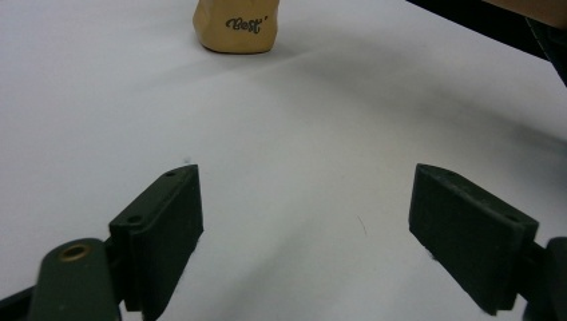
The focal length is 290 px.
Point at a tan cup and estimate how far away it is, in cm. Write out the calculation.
Position in the image: (234, 23)
Edge pixels: (194, 26), (276, 26)
Size in the image = 276 - 194 = 82 px
Actual size ≈ 7.9 cm
Depth = focal length × actual size / size in the image = 290 × 7.9 / 82 = 27.9 cm
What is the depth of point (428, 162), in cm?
23.1
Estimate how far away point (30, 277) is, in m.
0.127
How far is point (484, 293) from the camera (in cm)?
7.2
